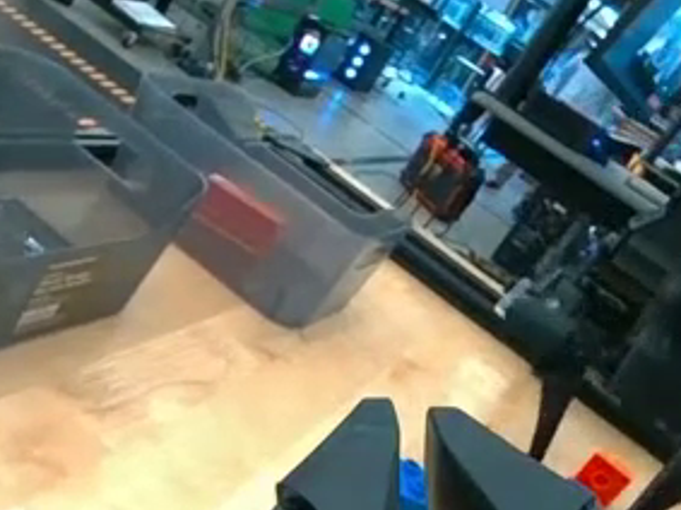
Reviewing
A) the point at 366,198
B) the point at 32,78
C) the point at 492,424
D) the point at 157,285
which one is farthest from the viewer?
the point at 366,198

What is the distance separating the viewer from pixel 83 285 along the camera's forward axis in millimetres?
369

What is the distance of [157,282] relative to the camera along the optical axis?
485mm

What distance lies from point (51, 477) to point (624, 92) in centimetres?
137.4

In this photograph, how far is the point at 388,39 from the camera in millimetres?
4625

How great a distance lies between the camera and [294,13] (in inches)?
184.37

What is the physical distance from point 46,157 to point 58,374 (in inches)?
6.37

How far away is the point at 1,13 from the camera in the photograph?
11.965 feet

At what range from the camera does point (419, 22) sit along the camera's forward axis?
14.978ft

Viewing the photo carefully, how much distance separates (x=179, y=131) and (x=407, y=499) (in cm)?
28.3

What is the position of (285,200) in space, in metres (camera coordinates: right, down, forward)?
(-0.036, -0.034, 0.508)

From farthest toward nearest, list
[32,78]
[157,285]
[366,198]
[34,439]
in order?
[366,198], [157,285], [32,78], [34,439]

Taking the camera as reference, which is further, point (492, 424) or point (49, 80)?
point (492, 424)

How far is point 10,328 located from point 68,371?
0.04 m

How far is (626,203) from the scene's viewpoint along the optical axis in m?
1.29

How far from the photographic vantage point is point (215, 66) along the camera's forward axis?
4.80 meters

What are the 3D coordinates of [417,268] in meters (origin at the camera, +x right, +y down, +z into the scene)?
(0.077, 0.015, 0.793)

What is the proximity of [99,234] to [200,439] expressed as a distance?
147 mm

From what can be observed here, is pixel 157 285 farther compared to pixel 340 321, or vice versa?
pixel 340 321

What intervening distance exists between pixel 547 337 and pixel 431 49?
169.60 inches

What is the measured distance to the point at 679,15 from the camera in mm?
1384

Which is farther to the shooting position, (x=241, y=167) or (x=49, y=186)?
(x=241, y=167)

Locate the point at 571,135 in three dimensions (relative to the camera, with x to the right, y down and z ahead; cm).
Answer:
(39.0, -19.9, 133.6)
